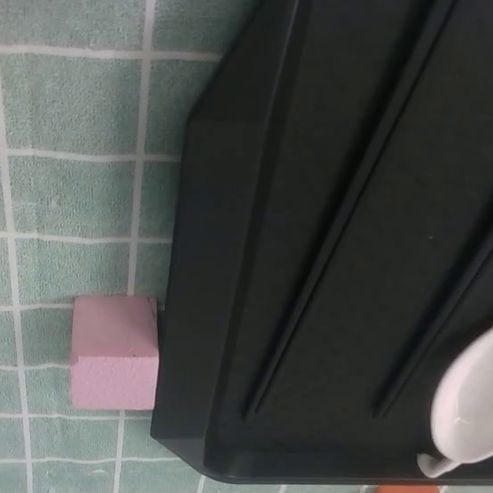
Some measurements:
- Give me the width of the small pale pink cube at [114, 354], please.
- ~3.4 cm
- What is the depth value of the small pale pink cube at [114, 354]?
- ~31.3 cm
